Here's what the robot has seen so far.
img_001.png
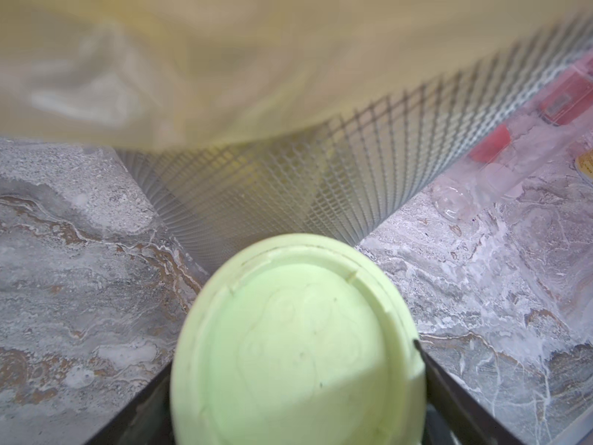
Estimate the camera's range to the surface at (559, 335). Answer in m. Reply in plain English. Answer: Close to 0.260 m.
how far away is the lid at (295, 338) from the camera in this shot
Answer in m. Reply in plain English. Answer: I'd say 0.076 m.
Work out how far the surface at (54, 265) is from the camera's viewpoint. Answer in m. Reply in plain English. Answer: Approximately 0.203 m.
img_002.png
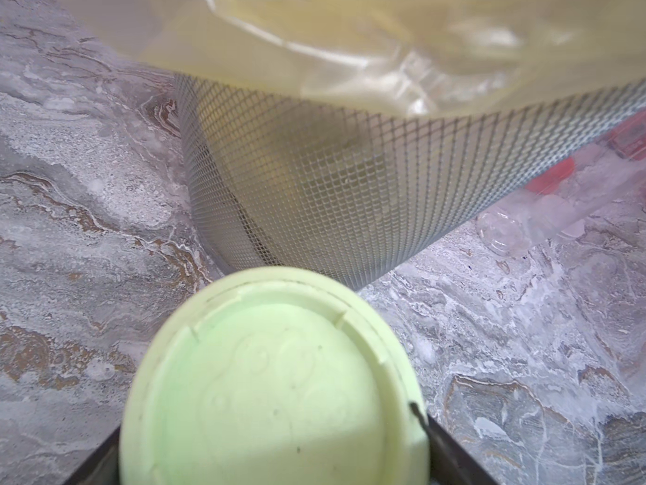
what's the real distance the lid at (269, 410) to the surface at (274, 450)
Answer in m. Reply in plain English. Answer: Approximately 0.008 m.
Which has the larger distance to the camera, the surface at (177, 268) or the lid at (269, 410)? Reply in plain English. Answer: I think the surface at (177, 268).
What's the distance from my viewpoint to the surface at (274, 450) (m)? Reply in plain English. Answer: 0.071 m or so.
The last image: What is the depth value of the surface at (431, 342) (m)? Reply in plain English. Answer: It's about 0.283 m away.
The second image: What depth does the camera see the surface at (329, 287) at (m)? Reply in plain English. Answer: Roughly 0.090 m.
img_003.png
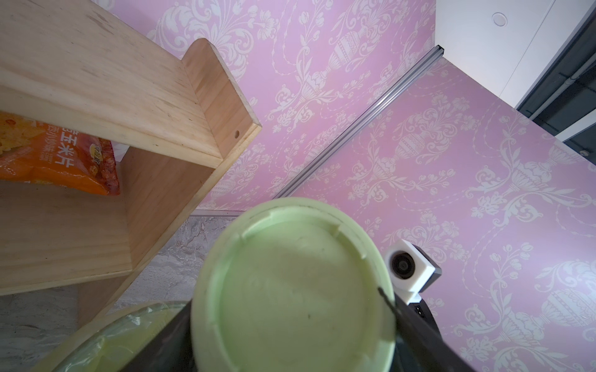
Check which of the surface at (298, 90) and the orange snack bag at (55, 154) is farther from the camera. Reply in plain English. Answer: The surface at (298, 90) is the farther one.
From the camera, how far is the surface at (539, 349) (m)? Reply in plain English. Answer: 0.542 m or so.
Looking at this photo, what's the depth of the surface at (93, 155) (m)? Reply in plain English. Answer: Roughly 0.313 m.
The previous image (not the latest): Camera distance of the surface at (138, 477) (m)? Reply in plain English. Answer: It's 0.063 m away.
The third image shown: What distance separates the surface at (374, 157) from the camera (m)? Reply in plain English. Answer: It's about 0.827 m away.
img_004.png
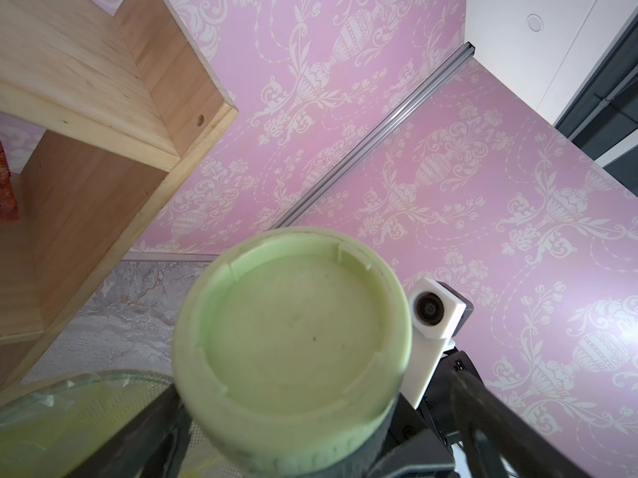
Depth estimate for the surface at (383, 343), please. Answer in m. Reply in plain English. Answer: Depth: 0.085 m.
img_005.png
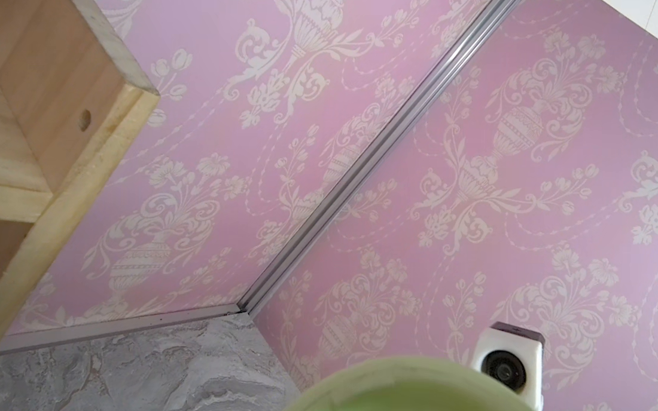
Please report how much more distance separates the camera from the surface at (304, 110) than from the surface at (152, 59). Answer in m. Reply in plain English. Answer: By about 0.194 m.
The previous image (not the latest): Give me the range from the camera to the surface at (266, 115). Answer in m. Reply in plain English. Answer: 0.571 m, roughly.
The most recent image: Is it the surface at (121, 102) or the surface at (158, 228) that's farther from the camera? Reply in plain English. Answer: The surface at (158, 228) is the more distant one.
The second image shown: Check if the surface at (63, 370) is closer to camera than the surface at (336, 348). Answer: no
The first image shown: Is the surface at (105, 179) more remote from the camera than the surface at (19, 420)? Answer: yes
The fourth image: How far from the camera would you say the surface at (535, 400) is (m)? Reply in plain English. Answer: The surface at (535, 400) sits about 0.637 m away.
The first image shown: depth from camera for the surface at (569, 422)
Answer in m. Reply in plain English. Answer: Looks like 0.222 m.
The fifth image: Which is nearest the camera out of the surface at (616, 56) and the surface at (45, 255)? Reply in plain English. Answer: The nearer one is the surface at (45, 255).
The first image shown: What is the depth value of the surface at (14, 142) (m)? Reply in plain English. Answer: The surface at (14, 142) sits about 0.242 m away.
